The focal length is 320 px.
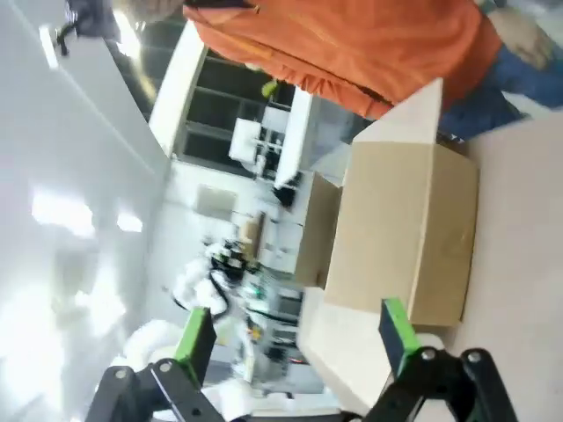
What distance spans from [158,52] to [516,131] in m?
5.36

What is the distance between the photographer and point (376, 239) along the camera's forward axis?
450 millimetres

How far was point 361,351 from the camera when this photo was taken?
45.7 cm

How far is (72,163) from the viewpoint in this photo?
6.982 ft

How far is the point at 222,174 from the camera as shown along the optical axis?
5.14m

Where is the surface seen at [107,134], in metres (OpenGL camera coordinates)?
(-1.614, 0.769, -2.579)

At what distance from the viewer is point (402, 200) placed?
0.42 meters

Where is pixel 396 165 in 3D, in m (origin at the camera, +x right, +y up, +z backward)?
(0.167, 0.077, -0.443)

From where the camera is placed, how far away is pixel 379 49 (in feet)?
1.57

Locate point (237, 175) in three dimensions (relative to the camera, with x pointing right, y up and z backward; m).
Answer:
(-0.746, 0.703, -5.177)

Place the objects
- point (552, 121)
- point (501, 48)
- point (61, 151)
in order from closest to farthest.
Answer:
point (552, 121) < point (501, 48) < point (61, 151)

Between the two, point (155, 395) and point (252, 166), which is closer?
point (155, 395)

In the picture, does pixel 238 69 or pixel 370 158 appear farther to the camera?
pixel 238 69

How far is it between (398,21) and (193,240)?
4.85 m

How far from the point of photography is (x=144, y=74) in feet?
14.52

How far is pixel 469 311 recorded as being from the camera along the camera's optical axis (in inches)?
15.12

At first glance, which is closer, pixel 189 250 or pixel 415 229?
pixel 415 229

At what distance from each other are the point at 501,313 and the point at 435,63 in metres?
0.43

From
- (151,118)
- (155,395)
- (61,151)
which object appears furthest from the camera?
(151,118)

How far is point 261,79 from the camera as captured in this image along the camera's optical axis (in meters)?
5.25

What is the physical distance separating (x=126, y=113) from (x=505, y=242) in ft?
10.81

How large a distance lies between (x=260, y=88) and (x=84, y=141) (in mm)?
3688

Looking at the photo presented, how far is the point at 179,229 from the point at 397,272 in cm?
485.8
